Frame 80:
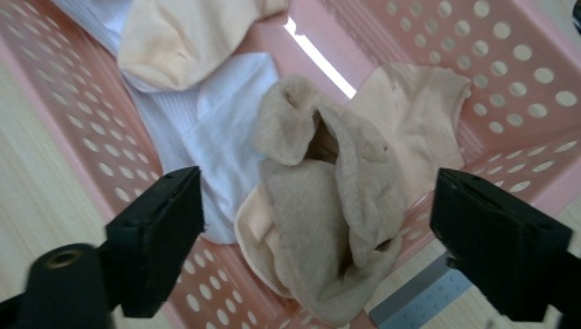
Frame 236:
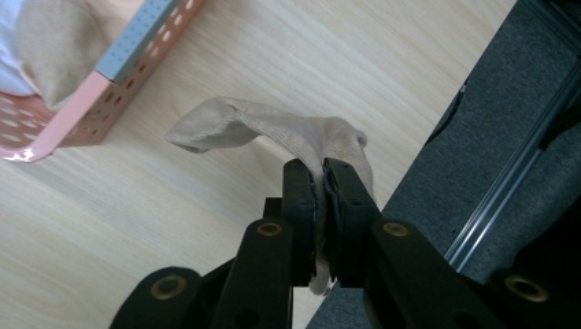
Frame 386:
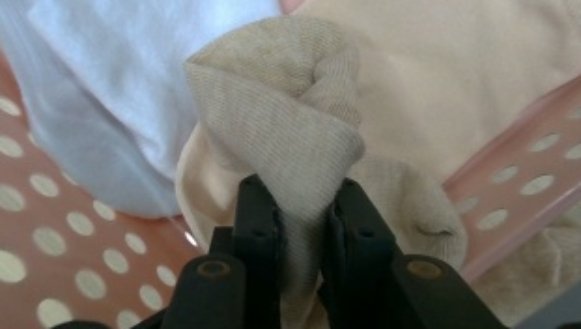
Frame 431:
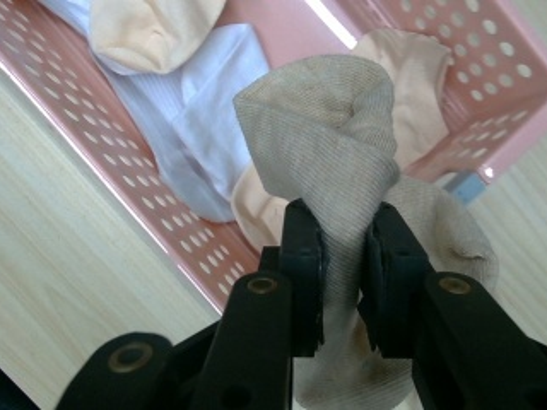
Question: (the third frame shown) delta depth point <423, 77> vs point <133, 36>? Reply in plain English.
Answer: 1.0 inches.

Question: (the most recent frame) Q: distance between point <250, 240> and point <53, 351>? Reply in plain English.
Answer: Around 6.6 inches.

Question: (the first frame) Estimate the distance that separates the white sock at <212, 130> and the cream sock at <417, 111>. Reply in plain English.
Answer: Straight line: 5.3 inches.

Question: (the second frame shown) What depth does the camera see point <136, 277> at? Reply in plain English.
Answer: Around 9.8 inches.

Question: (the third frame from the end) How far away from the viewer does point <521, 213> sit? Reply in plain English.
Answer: It's roughly 41.9 inches from the lens.

